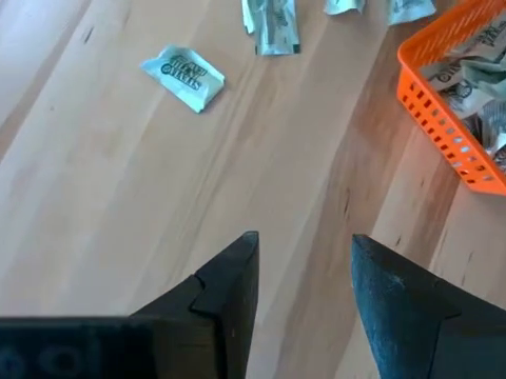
the single sachet at (183, 77) depth value (metres):
0.25
gripper opening for the single sachet at (183, 77) (metres):
0.04
